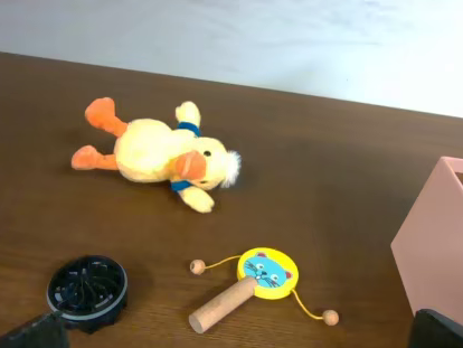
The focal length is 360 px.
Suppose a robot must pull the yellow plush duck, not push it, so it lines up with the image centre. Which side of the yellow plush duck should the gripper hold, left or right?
Right
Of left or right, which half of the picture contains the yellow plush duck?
Left
